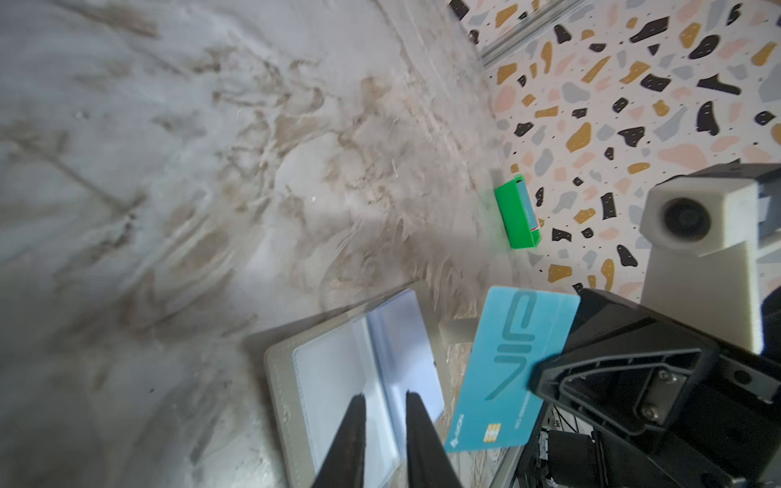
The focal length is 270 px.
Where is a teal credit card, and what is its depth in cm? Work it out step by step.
Pixel: (527, 319)
Edges: (488, 448), (535, 291)
Span in pixels = √((535 - 488)² + (448 - 291)²) = 164 px
Physical span ≈ 8.5 cm
Depth = focal length × physical span / span in pixels = 270 × 8.5 / 164 = 14.0 cm
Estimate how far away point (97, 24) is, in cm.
11.2
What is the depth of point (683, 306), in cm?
15.3
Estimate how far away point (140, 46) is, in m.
0.122
